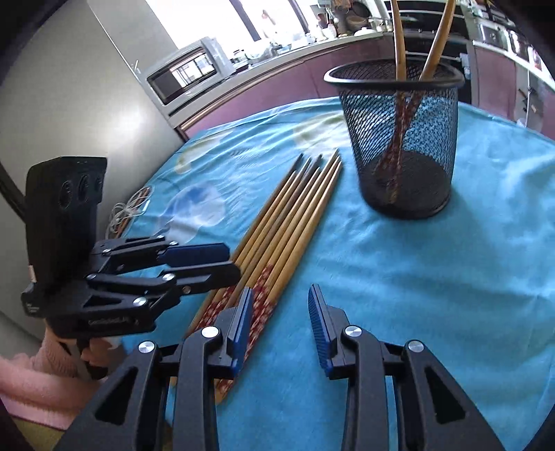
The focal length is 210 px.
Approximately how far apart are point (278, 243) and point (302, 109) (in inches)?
10.59

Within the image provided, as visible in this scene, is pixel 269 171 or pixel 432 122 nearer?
pixel 432 122

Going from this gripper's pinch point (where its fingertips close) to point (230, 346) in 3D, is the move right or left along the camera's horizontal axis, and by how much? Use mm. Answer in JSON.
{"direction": "left", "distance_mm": 20}

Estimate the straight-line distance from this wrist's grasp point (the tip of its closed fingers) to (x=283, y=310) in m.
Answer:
0.012

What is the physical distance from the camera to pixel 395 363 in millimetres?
62

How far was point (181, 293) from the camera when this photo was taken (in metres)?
0.122

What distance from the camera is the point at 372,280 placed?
12.3 centimetres

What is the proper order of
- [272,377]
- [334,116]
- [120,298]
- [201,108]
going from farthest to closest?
[201,108], [334,116], [272,377], [120,298]

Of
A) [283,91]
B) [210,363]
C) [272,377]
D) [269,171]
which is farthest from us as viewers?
[283,91]

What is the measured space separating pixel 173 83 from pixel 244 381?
101.6cm

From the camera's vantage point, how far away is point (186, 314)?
6.52 inches

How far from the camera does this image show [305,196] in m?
0.187

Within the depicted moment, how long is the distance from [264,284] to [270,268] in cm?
1.3

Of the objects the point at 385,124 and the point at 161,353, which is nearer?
the point at 161,353

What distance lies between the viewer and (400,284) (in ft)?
0.367

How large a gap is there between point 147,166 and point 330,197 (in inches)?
21.33

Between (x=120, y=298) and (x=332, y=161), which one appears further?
(x=332, y=161)

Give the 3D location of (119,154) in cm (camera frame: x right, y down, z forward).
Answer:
(-42.8, -22.8, 41.8)

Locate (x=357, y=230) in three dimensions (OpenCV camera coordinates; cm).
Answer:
(5.8, -0.7, 14.9)

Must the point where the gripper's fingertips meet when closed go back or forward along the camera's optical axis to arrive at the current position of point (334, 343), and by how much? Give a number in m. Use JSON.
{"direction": "back", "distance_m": 0.054}

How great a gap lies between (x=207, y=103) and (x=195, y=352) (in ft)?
2.661

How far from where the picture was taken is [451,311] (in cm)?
8.7

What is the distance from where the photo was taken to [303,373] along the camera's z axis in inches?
4.15

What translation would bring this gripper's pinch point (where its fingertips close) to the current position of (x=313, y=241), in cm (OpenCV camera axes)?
(2.5, -3.6, 3.1)

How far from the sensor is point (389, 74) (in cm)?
11.0

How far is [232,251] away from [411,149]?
16.2 cm

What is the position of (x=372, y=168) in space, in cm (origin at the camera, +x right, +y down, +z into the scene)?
(6.4, -4.9, 12.9)
